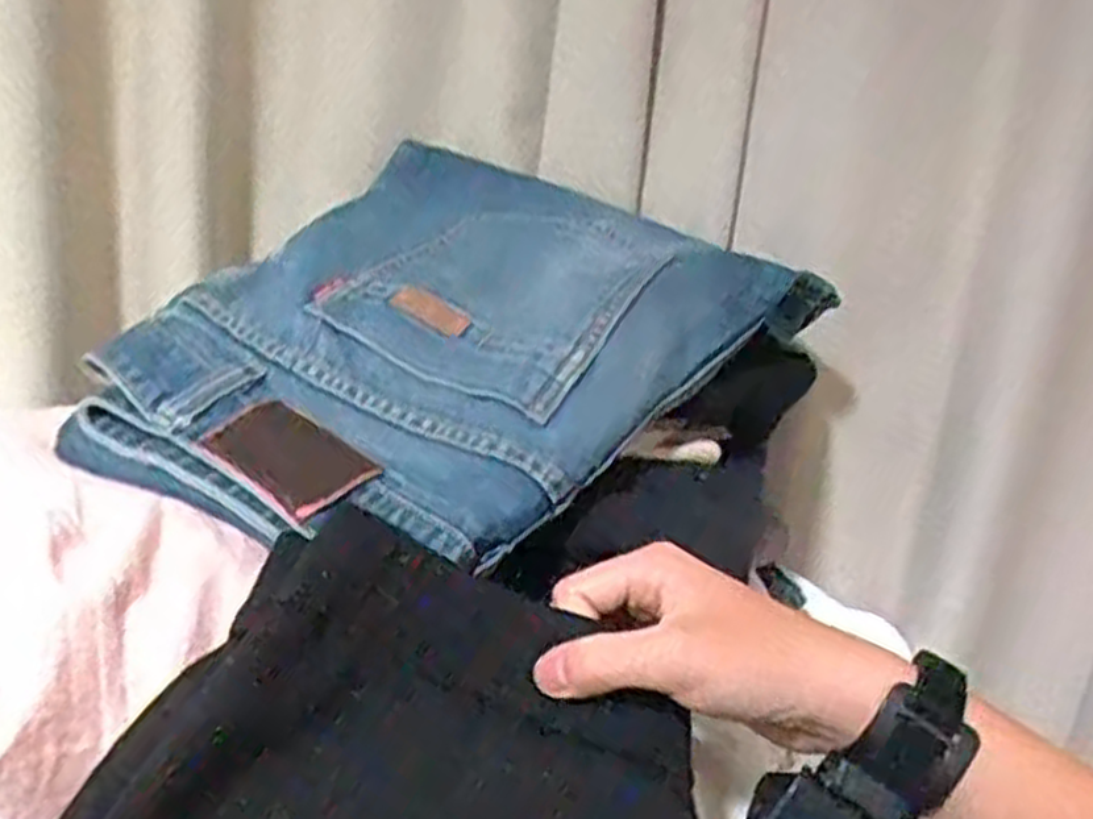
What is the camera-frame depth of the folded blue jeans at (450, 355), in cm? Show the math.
Edges: (62, 454), (838, 300)
True span across the line of sight ≈ 44.9 cm
Span in pixels = √((838 − 62)² + (454 − 300)²) = 791 px
Focal length ≈ 1040 px
Distance from the camera = focal length × true span ÷ span in pixels = 1040 × 44.9 ÷ 791 = 59.0 cm
